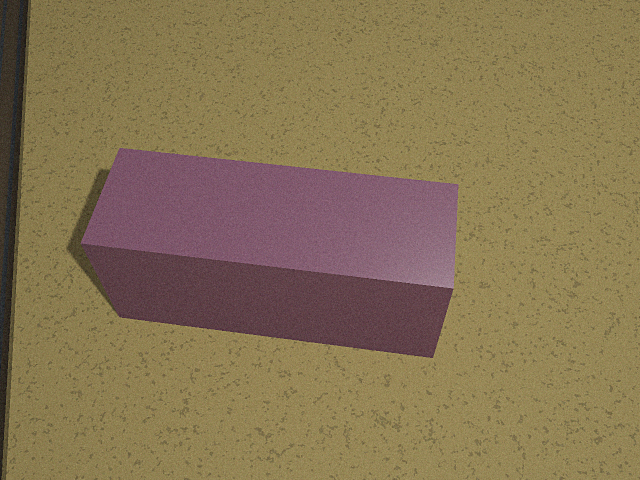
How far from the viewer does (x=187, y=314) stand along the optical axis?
0.21 meters

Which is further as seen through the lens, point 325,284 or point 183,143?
point 183,143

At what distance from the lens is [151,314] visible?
0.694 ft

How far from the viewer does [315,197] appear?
7.50 inches

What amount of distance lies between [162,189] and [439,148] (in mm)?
109

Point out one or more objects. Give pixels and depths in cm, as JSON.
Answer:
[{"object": "block", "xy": [276, 250], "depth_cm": 18.1}]

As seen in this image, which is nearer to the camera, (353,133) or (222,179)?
(222,179)

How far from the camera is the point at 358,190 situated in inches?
7.54

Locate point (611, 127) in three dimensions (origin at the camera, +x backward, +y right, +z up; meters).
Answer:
(-0.260, 0.108, 0.042)

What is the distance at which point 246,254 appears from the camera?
0.18 meters

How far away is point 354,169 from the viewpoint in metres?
0.25

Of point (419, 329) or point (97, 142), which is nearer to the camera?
point (419, 329)

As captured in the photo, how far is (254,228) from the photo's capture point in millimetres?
185

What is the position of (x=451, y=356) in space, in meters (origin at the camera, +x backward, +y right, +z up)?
(-0.208, 0.039, -0.035)

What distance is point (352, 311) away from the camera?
191 millimetres

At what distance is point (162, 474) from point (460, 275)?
4.25 inches

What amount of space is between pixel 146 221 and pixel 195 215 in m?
0.01
